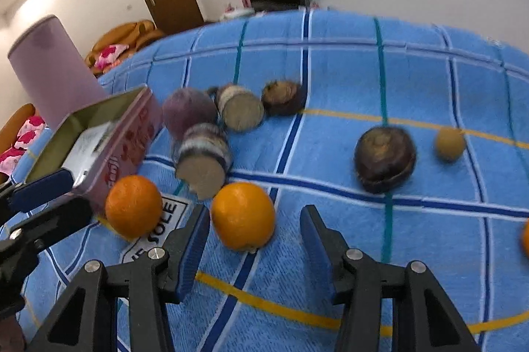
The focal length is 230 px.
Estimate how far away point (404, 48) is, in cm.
16.8
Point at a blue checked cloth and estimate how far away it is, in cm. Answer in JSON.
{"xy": [435, 217], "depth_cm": 10.4}
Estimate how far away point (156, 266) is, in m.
0.070
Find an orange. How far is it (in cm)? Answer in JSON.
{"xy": [241, 211], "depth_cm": 11.3}
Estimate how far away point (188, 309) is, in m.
0.106
